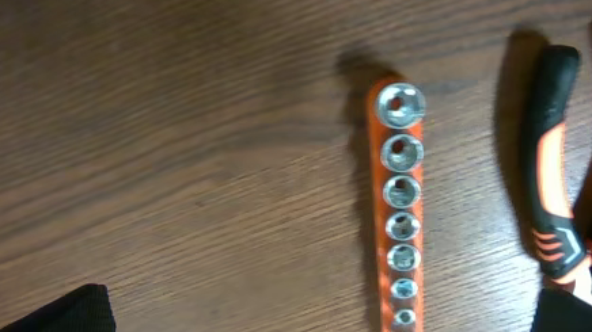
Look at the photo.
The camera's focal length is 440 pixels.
pixel (x=198, y=148) distance from viewpoint	177mm
pixel (x=188, y=31) → pixel (x=198, y=148) length	45mm
depth of pixel (x=188, y=31)	165mm
pixel (x=561, y=283) observed depth	179mm
depth to pixel (x=196, y=281)	194mm
spatial distance pixel (x=561, y=283) to pixel (x=196, y=281)	154mm
pixel (x=281, y=171) z-depth	178mm
